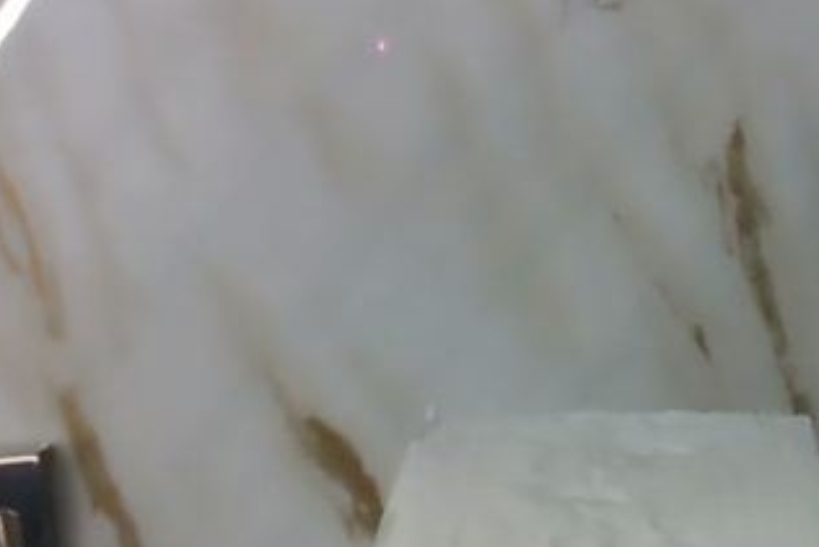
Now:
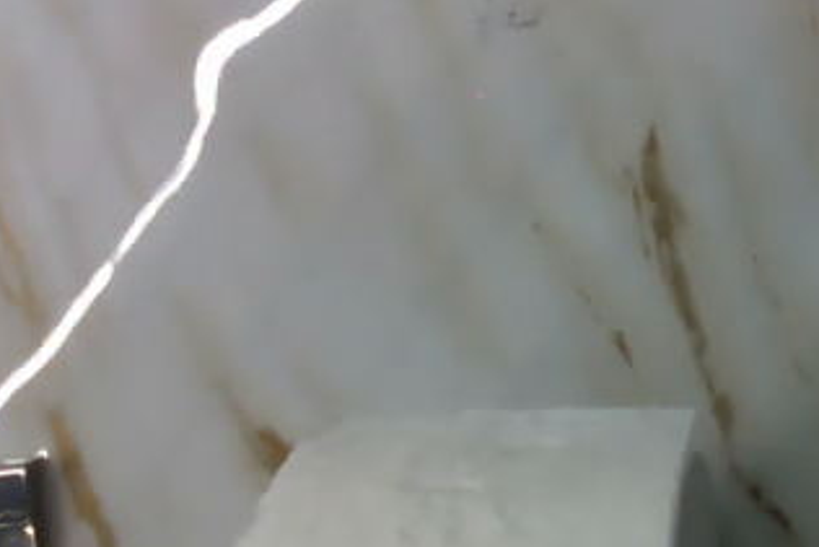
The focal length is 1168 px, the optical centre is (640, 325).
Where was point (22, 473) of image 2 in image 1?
[34, 460]
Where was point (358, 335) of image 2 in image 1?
[421, 322]
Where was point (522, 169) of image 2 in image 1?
[601, 157]
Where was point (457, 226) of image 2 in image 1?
[531, 213]
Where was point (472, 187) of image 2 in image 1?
[548, 173]
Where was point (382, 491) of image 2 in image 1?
[518, 498]
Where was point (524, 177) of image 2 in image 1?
[604, 165]
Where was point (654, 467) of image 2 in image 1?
[796, 477]
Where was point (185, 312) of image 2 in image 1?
[224, 291]
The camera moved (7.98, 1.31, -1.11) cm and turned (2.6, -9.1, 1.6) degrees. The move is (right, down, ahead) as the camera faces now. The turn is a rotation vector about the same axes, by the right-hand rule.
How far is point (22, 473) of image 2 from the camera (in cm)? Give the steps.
In image 1: (34, 460)
Lens distortion: small
With the camera's turn undone = (34, 460) rotated by (-2.6, 9.1, -1.6) degrees = (255, 517)
Parallax in x = 255 - 22 = 233 px
Pixels from centre = 255 - 640 = -385 px
Depth = (focal length * move right - pixels from centre * move ahead) / parallax = (1168 * 7.98 - (-385) * (-1.11)) / 233 = (9320.64 - 427.35) / 233 = 8893.29 / 233 = 38.2 cm
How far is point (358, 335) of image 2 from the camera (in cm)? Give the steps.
In image 1: (421, 322)
Lens distortion: small
With the camera's turn undone = (421, 322) rotated by (-2.6, 9.1, -1.6) degrees = (610, 378)
Parallax in x = 610 - 358 = 252 px
Pixels from centre = 610 - 640 = -30 px
Depth = (focal length * move right - pixels from centre * move ahead) / parallax = (1168 * 7.98 - (-30) * (-1.11)) / 252 = (9320.64 - 33.3) / 252 = 9287.34 / 252 = 36.9 cm
